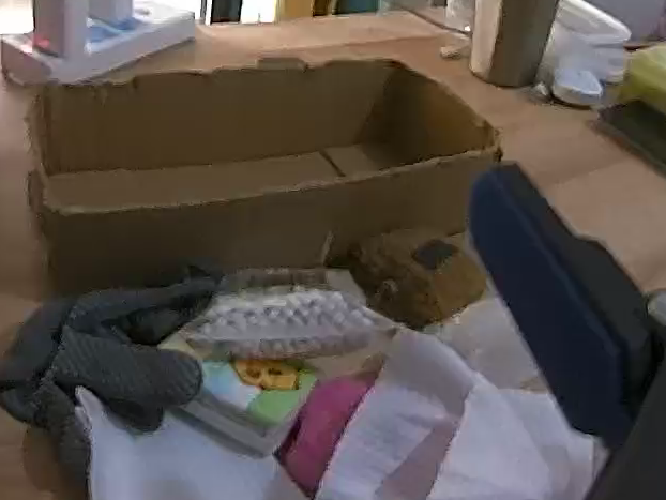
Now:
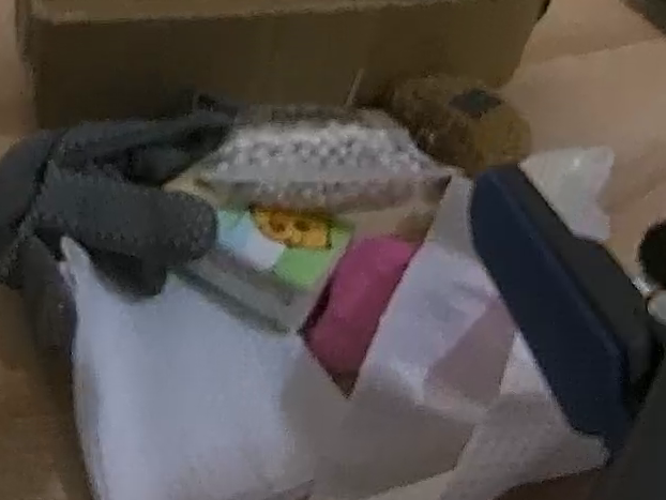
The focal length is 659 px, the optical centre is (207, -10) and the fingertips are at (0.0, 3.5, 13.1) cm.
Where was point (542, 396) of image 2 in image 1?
out of view
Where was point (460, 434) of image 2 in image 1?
out of view
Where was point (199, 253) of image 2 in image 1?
[189, 397]
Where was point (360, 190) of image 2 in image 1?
[321, 342]
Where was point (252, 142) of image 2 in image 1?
[230, 308]
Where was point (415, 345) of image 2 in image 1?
[368, 463]
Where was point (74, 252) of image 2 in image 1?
[88, 398]
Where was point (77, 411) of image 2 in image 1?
out of view
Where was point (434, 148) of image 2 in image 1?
[394, 298]
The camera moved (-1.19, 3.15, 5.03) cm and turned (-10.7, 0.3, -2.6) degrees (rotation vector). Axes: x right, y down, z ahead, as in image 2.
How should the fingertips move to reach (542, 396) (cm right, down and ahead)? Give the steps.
Same point in image 1: out of view, so can't triangulate
Depth by eye ≈ 13.2 cm
Right of the camera ≈ 8.8 cm
Down from the camera ≈ 10.7 cm
Offset = (right, down, depth) - fingertips = (8.8, 10.7, 13.2) - (0.0, 3.5, 13.1) = (8.8, 7.2, 0.1) cm
Between the fingers? no
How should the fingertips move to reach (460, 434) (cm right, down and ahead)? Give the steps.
Same point in image 1: out of view, so can't triangulate
Depth by eye ≈ 14.4 cm
Right of the camera ≈ 7.1 cm
Down from the camera ≈ 12.5 cm
Offset = (right, down, depth) - fingertips = (7.1, 12.5, 14.4) - (0.0, 3.5, 13.1) = (7.1, 9.0, 1.3) cm
Between the fingers? no
